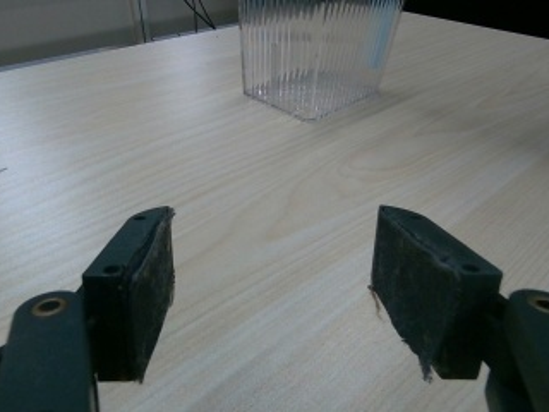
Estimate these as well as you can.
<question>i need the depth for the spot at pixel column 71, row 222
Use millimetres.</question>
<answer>190 millimetres</answer>
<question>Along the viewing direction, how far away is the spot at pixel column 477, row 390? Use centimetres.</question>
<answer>13.1 centimetres</answer>
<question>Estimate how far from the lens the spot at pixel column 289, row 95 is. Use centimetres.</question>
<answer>28.6 centimetres</answer>
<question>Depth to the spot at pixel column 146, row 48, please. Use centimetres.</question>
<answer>43.1 centimetres</answer>
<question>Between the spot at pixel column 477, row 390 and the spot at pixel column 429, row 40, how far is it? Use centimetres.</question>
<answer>47.1 centimetres</answer>
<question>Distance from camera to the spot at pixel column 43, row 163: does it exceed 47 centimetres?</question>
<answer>no</answer>
